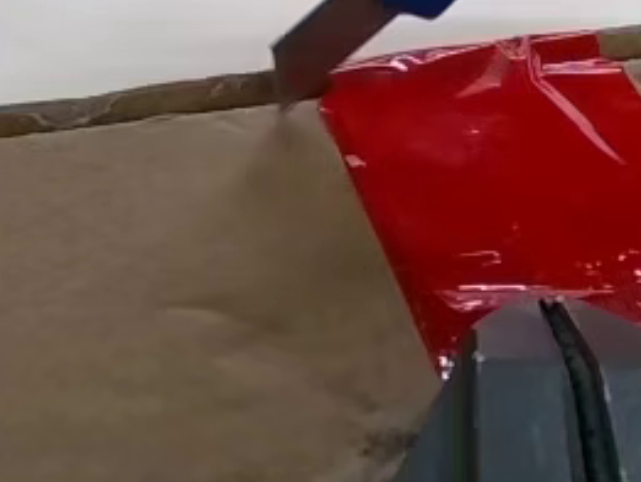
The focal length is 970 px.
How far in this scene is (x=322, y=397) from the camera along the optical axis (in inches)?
4.13

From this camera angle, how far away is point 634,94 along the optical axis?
15.1 cm

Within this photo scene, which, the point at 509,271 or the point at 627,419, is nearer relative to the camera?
the point at 627,419

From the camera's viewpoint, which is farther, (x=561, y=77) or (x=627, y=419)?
(x=561, y=77)

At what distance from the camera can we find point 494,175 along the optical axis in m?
0.134

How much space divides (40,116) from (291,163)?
0.032 metres

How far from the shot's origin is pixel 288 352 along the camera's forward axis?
0.108 metres

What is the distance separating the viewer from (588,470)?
64 mm

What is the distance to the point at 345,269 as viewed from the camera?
0.388ft

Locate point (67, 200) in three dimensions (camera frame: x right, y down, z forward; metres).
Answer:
(-0.029, -0.005, 0.120)

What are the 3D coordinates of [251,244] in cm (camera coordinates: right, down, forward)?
(-0.8, 0.0, 11.8)

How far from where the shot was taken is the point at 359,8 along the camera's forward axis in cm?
13.4

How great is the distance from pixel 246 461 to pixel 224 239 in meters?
0.030

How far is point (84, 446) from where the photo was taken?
9.7 centimetres

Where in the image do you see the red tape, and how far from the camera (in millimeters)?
(536,188), 133 millimeters

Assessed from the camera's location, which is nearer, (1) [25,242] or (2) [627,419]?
(2) [627,419]

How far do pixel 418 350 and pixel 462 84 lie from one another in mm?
52
